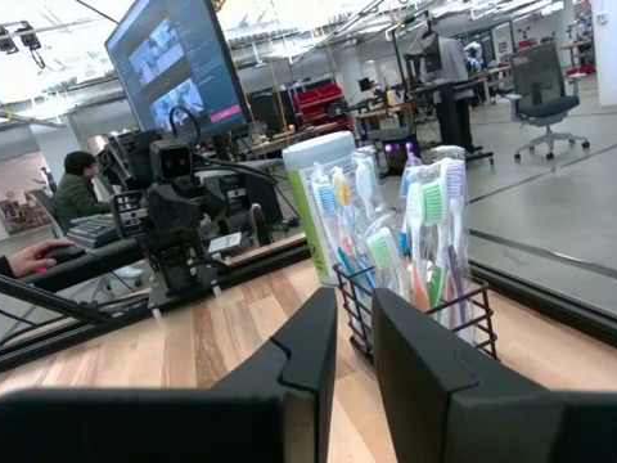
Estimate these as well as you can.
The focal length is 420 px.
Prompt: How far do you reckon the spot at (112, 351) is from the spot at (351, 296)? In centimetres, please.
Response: 41.2

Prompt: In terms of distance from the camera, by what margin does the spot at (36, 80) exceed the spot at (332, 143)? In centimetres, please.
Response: 403.1

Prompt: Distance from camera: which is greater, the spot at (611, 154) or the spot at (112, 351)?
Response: spot at (611, 154)

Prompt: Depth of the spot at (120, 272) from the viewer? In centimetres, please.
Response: 111.6

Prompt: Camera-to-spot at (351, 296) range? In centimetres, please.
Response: 41.5

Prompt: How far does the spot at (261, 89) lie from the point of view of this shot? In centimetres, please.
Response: 541.6

